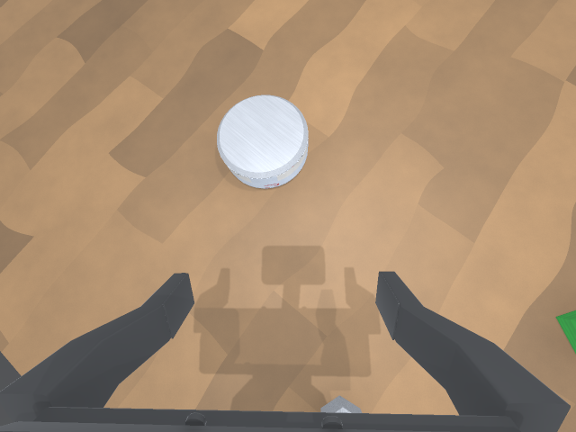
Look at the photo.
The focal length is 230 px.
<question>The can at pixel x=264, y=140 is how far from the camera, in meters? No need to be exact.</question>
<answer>It's about 0.21 m away.</answer>
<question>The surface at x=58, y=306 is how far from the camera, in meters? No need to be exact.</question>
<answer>Maybe 0.22 m.</answer>
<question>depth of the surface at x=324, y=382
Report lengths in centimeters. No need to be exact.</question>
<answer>It's 19 cm away.</answer>
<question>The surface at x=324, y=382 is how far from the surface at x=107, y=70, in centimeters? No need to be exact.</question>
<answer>Looks like 41 cm.</answer>
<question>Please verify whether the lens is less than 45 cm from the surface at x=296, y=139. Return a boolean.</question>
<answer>true</answer>
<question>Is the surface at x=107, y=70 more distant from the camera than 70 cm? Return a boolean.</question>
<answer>false</answer>
